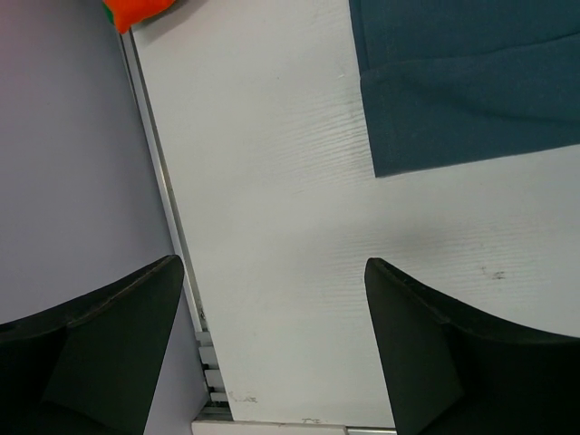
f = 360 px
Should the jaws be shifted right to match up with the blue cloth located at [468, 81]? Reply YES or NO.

YES

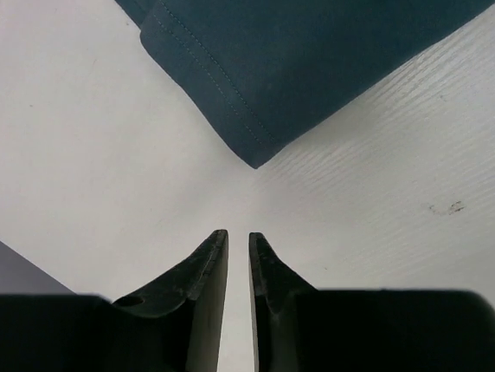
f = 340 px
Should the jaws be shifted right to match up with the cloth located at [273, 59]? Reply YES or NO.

YES

